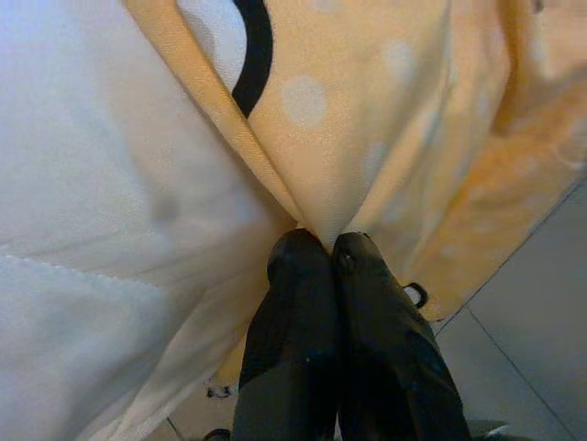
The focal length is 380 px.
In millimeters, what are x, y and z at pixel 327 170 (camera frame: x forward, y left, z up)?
(81, -7, 11)

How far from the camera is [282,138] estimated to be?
0.077 meters

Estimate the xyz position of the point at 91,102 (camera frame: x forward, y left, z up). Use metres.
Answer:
(0.072, 0.040, 0.024)

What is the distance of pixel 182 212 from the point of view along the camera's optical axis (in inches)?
3.42

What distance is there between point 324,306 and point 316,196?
0.083 feet

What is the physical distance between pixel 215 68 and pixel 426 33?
0.182 ft

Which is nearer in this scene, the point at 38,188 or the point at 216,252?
the point at 38,188

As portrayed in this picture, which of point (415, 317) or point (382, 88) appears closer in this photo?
point (415, 317)

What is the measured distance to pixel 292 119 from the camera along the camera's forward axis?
77 millimetres

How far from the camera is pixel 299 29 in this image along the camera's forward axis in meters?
0.075

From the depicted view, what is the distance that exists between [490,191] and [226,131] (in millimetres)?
168

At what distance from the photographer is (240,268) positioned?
10.5 cm

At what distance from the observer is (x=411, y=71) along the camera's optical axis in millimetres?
91

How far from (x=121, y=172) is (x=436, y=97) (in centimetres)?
8.6

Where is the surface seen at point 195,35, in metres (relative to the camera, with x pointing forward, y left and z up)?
(0.070, 0.019, 0.035)

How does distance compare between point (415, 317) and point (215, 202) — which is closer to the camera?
point (415, 317)

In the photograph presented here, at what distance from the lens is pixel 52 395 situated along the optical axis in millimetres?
84

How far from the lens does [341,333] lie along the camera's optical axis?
0.066 meters

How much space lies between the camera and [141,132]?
78mm

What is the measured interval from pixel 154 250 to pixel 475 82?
125 millimetres

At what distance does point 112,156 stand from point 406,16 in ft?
0.245
